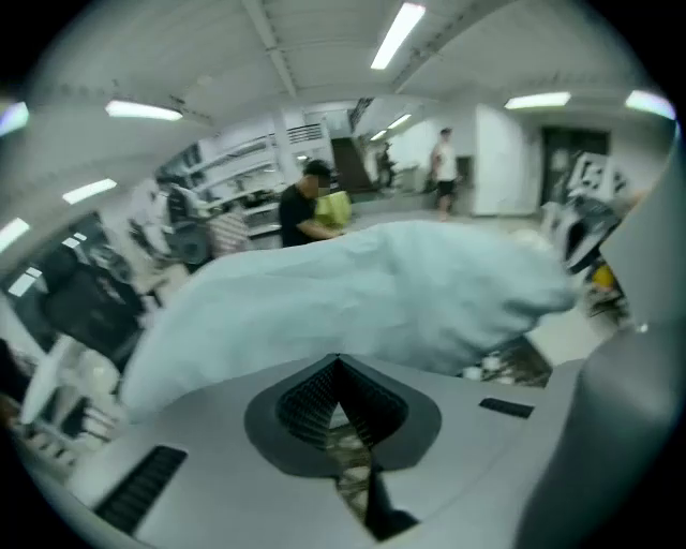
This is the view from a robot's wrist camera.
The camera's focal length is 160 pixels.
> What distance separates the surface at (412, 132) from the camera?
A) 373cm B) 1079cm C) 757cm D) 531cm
A
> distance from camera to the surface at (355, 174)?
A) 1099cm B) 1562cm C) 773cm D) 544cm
D
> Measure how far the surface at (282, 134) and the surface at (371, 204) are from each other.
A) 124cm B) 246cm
B
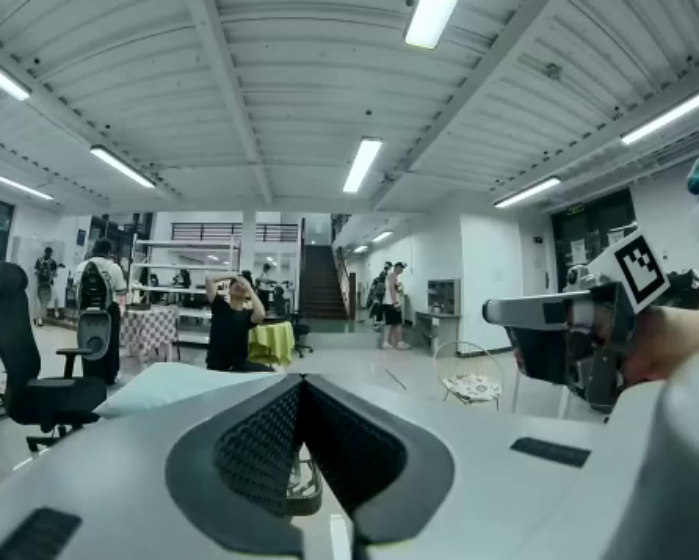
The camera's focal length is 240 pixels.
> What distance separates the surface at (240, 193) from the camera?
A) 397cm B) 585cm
A
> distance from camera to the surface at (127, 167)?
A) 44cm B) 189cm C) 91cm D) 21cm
B
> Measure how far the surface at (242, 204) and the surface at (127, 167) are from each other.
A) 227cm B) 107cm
A
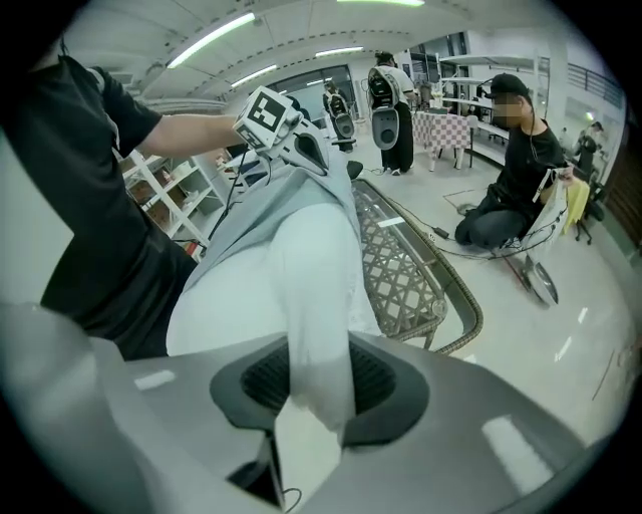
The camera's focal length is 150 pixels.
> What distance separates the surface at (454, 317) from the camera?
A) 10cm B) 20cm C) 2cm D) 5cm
B
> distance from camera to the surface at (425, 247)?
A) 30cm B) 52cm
A
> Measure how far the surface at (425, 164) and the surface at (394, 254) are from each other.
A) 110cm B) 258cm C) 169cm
B
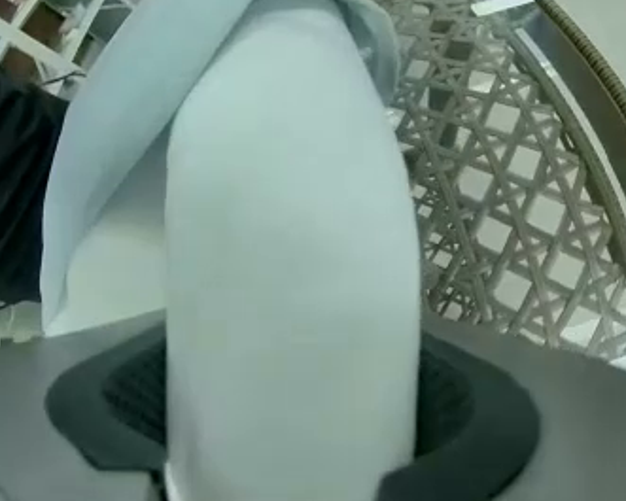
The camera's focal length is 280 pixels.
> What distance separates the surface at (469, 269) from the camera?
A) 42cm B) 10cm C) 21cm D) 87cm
C
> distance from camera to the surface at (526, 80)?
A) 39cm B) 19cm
B
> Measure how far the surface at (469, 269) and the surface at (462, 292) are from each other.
2cm
